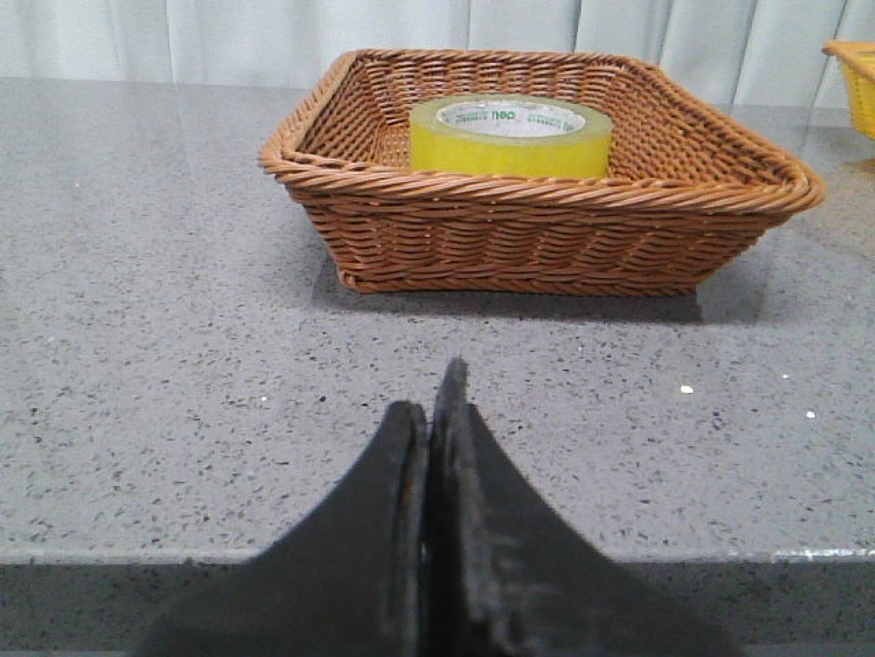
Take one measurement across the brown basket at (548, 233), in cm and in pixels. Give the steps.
True size ≈ 23.1 cm
Edges: (264, 169), (816, 176)
Apparent size = sqrt((816 - 264)^2 + (176 - 169)^2) = 552 px
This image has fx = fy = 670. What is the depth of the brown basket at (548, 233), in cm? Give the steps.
Depth = focal length * true size / apparent size = 670 * 23.1 / 552 = 28.0 cm
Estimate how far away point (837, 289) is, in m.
0.34
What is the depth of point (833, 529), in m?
0.20
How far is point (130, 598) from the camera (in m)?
0.18
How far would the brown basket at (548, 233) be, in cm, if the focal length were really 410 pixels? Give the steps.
Depth = focal length * true size / apparent size = 410 * 23.1 / 552 = 17.2 cm
